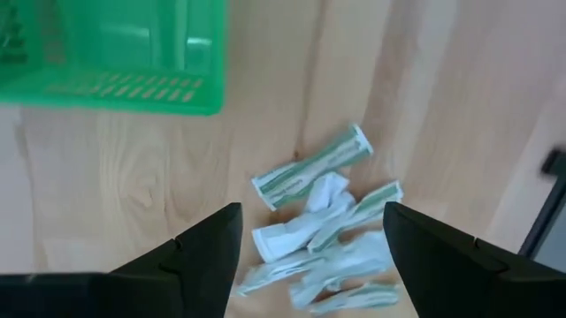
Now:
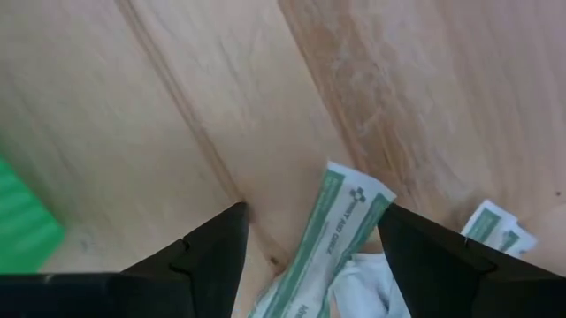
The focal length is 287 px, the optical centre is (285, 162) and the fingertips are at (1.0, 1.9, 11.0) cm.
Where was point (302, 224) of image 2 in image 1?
[320, 145]
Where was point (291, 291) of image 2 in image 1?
[297, 171]
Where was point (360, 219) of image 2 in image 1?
[349, 155]
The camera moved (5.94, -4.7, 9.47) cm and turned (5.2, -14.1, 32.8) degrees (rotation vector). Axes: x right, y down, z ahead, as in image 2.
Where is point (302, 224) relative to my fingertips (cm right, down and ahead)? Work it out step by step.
Match in image 1: (320, 145)
Lens distortion: small
Without the rotation = (320, 145) rotated by (-5.2, 14.1, -32.8) degrees = (383, 132)
Shift in y = 132 - 224 = -92 px
Pixels from centre = 132 - 162 = -30 px
Depth = (focal length * move down - pixels from centre * move ahead) / shift = (287 * (-4.7) - (-30) * 9.47) / (-92) = (-1348.9 - (-284.1)) / (-92) = -1064.8 / (-92) = 11.6 cm
Right of the camera = (x - centre x) * depth / focal length = (302 - 285) * 11.6 / 287 = 0.7 cm
Down from the camera = (y - centre y) * depth / focal length = (224 - 162) * 11.6 / 287 = 2.5 cm
From the fingertips = (right, down, depth) - fingertips = (0.7, 2.5, 11.6) - (1.0, 1.9, 11.0) = (-0.3, 0.6, 0.6) cm
Between the fingers? yes
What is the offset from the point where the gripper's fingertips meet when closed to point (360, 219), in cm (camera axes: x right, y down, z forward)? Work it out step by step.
Match in image 1: (349, 155)
Lens distortion: small
Without the rotation = (349, 155) rotated by (-5.2, 14.1, -32.8) degrees = (416, 123)
Shift in y = 123 - 219 = -96 px
Pixels from centre = 123 - 162 = -39 px
Depth = (focal length * move down - pixels from centre * move ahead) / shift = (287 * (-4.7) - (-39) * 9.47) / (-96) = (-1348.9 - (-369.33)) / (-96) = -979.57 / (-96) = 10.2 cm
Right of the camera = (x - centre x) * depth / focal length = (360 - 285) * 10.2 / 287 = 2.7 cm
Down from the camera = (y - centre y) * depth / focal length = (219 - 162) * 10.2 / 287 = 2.0 cm
From the fingertips = (right, down, depth) - fingertips = (2.7, 2.0, 10.2) - (1.0, 1.9, 11.0) = (1.7, 0.1, -0.8) cm
Between the fingers? yes
